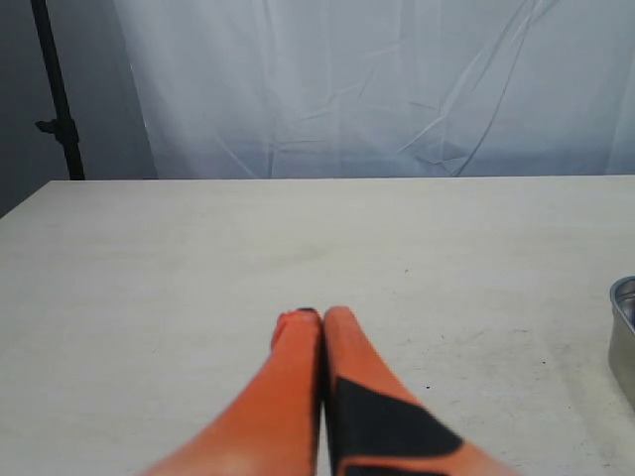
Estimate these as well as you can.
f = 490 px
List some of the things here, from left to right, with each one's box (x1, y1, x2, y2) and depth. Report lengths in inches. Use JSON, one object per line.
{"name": "black metal pole", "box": [31, 0, 85, 180], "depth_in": 28.4}
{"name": "translucent plastic sheet", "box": [115, 0, 635, 178], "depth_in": 27.6}
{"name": "silver metal container", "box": [609, 277, 635, 409], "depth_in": 13.8}

